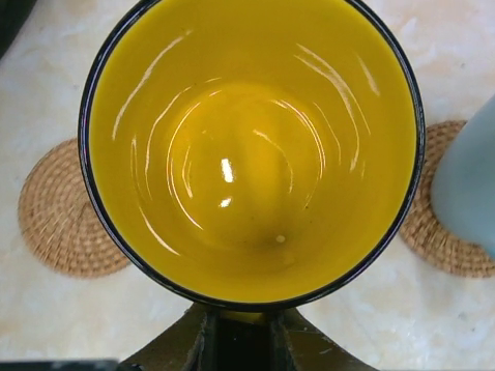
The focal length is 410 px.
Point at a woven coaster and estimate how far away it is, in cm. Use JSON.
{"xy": [62, 229], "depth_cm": 27.1}
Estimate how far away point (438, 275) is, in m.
0.259
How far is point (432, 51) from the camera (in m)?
0.288
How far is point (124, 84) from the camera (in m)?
0.106
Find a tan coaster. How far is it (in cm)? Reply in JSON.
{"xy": [462, 258], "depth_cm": 25.6}
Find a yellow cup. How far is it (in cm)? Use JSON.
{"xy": [253, 121], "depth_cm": 13.5}
